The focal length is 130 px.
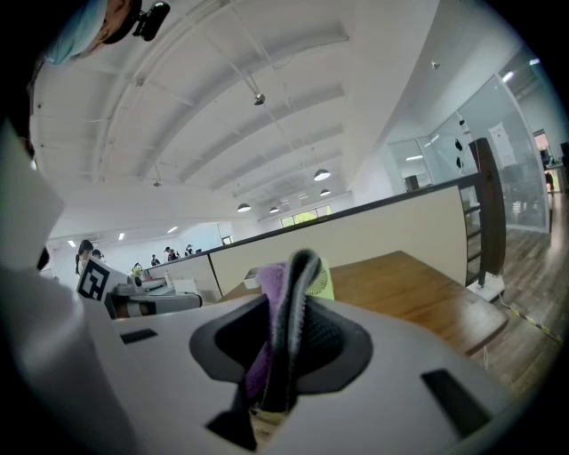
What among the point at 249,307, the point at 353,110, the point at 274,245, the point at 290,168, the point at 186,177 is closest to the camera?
the point at 249,307

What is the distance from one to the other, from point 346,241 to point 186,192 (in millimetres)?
5759

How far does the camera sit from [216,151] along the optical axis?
3.363 metres

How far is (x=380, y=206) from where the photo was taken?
61.2 centimetres

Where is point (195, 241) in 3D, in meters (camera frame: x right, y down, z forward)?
(-4.401, 0.623, 5.749)

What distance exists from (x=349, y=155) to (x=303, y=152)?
1686 mm

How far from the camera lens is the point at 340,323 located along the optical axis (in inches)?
2.42

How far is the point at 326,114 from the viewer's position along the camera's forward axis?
117.00 inches

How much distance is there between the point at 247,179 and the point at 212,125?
2.741m

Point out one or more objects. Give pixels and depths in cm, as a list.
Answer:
- fan (324, 281): 41.6 cm
- cloth (284, 318): 7.9 cm

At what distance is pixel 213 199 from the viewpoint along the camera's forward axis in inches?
208.19

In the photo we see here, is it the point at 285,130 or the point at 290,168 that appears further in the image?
the point at 290,168

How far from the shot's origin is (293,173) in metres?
5.405

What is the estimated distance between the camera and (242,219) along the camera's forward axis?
6410 millimetres

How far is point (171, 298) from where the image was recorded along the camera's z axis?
0.140 meters

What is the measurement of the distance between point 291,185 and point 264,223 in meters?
2.357

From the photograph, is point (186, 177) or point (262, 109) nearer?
point (262, 109)

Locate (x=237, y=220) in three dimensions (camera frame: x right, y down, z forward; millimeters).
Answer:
(-2304, -362, 6172)
